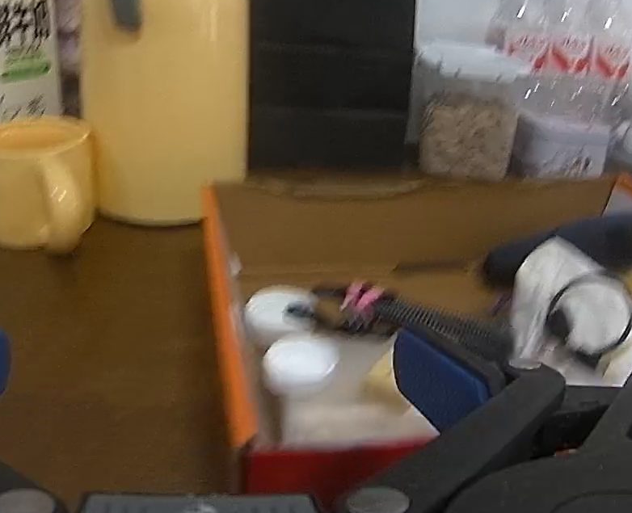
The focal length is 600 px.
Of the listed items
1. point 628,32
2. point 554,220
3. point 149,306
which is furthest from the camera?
point 628,32

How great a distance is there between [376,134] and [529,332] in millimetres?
340

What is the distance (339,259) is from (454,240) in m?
0.086

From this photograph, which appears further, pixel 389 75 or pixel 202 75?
pixel 389 75

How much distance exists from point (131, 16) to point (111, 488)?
0.303 meters

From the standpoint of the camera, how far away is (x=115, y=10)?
0.369 meters

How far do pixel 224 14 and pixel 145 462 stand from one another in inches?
12.78

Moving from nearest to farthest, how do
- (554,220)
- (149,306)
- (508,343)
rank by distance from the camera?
(508,343)
(149,306)
(554,220)

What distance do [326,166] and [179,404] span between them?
0.364 m

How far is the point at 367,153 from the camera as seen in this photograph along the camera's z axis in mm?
607

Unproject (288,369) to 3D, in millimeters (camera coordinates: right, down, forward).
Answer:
(-11, 47, 246)

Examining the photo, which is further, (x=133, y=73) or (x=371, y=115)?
(x=371, y=115)

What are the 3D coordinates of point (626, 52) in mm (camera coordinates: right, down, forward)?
(399, -234, 651)

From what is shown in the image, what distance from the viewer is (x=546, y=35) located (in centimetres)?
64.5

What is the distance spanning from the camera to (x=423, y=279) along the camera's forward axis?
0.423 meters

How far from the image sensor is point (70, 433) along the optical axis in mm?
265

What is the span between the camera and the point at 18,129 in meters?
0.442

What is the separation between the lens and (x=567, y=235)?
1.148ft

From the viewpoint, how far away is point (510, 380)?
11.0 cm

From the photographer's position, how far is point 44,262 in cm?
40.2

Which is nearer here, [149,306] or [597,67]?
[149,306]

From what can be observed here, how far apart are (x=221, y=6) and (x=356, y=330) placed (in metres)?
0.274

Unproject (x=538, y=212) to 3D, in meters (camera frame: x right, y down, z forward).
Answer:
(0.170, -0.029, 0.437)
